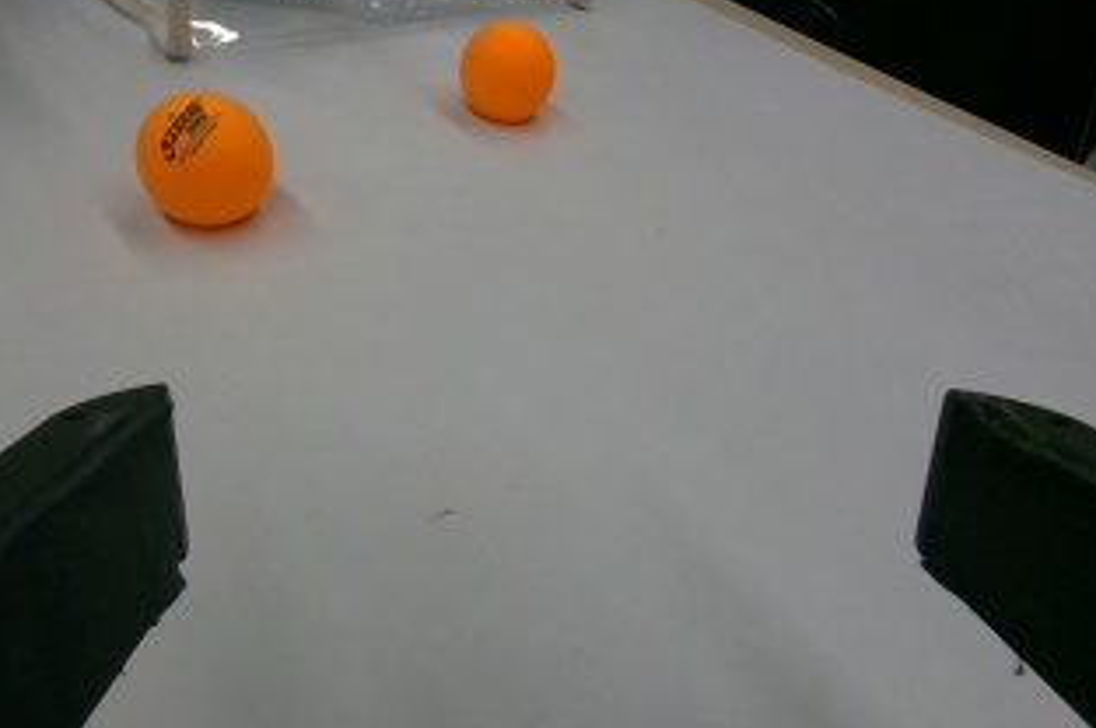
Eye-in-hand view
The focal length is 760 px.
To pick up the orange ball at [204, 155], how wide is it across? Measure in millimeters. 37 millimeters
